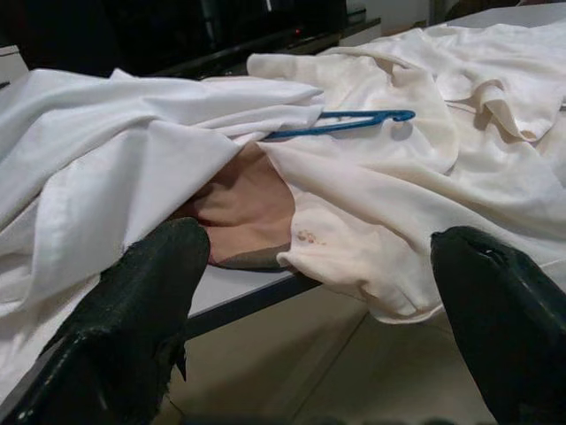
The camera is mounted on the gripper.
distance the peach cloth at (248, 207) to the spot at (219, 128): 69 millimeters
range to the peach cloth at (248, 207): 236 millimeters
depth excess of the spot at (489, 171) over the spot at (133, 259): 163 millimeters
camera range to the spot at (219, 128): 263 millimeters
